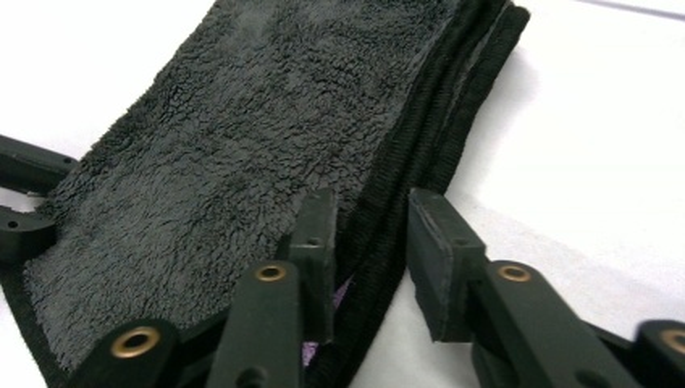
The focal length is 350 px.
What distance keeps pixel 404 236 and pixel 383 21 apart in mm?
92

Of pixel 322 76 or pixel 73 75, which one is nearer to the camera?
pixel 322 76

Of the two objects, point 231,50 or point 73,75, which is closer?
point 231,50

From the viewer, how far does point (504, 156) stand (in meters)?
0.13

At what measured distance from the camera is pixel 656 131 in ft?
0.38

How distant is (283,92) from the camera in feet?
0.47

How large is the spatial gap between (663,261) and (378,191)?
0.269ft

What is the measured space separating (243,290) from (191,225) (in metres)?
0.07

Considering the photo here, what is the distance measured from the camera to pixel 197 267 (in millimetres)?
110

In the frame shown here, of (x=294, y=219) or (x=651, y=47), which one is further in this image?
(x=651, y=47)

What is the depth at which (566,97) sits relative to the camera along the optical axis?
131 mm

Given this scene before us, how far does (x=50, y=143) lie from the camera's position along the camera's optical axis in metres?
0.20

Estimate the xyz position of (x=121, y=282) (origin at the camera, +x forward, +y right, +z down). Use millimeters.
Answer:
(115, -72, 29)

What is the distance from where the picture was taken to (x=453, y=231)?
3.00 inches

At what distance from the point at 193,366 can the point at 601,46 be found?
176mm

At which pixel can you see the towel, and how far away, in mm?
(243, 152), 133 mm

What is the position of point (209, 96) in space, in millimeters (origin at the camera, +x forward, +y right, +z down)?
(158, -60, -45)

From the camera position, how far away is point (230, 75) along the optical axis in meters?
0.16
